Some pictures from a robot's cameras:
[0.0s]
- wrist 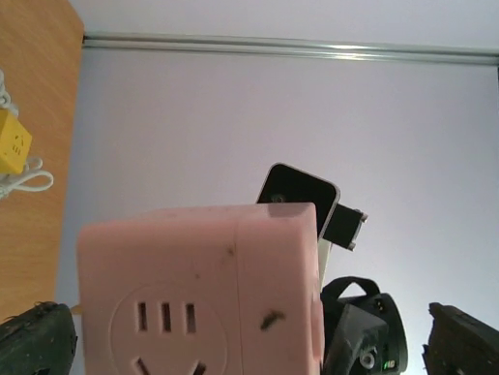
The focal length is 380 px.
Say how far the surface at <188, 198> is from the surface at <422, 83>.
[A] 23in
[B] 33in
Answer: [A] 23in
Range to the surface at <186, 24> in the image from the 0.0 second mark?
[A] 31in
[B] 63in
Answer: [A] 31in
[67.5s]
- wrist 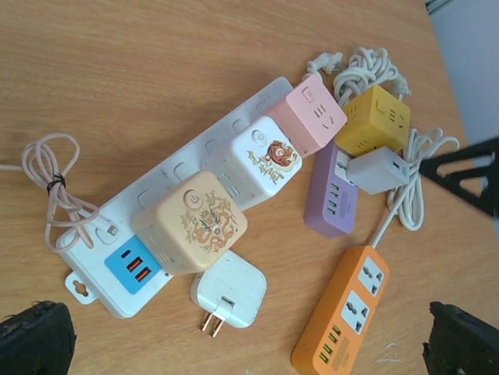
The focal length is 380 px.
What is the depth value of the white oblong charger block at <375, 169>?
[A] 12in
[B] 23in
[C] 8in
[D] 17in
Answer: [D] 17in
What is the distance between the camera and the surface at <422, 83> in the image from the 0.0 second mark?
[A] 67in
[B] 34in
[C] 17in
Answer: [B] 34in
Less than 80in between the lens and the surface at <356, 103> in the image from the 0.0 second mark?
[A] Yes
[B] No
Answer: [A] Yes
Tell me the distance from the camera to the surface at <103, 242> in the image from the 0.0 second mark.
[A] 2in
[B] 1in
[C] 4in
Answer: [C] 4in
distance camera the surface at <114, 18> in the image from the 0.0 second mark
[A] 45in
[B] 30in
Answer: [B] 30in
